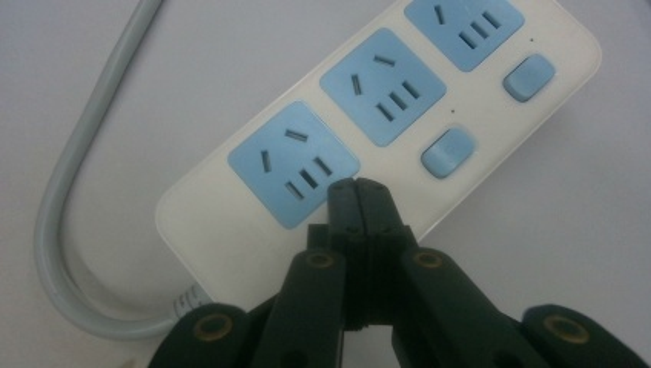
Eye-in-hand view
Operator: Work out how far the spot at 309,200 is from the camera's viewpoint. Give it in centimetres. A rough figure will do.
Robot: That's 11 centimetres.
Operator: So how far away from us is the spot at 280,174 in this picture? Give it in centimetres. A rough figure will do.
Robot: Depth: 11 centimetres.
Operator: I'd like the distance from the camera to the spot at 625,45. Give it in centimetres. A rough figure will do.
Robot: Depth: 16 centimetres.
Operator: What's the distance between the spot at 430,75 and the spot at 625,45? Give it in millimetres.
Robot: Around 112 millimetres, point to point.
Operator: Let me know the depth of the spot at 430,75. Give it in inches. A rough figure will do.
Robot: Estimated at 5 inches.
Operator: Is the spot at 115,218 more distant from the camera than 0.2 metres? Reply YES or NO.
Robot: NO
